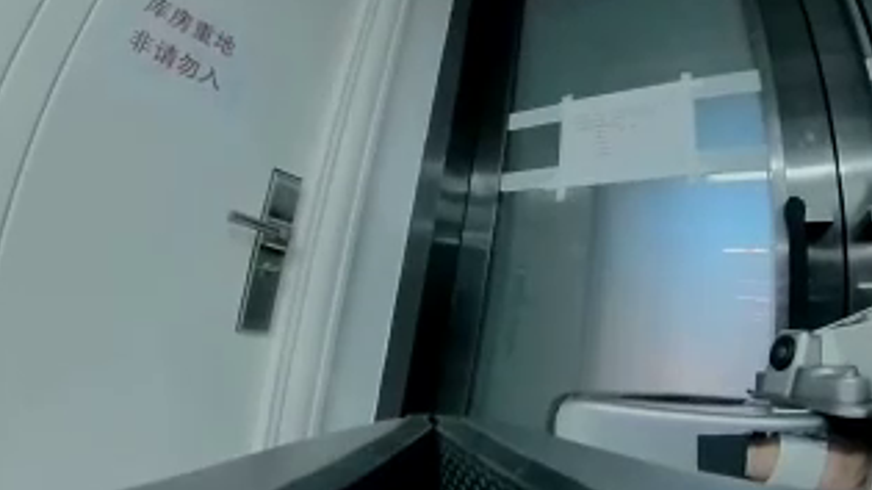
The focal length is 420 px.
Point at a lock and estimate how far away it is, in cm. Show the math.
Position in the image: (267, 250)
Edges: (238, 322), (274, 171)
Span in pixels = √((274 − 238)² + (322 − 171)²) = 155 px
Actual span ≈ 31.3 cm
Depth = focal length × actual span / span in pixels = 420 × 31.3 / 155 = 84.8 cm
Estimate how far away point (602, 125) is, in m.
0.996
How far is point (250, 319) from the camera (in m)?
0.770
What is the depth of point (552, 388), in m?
0.872
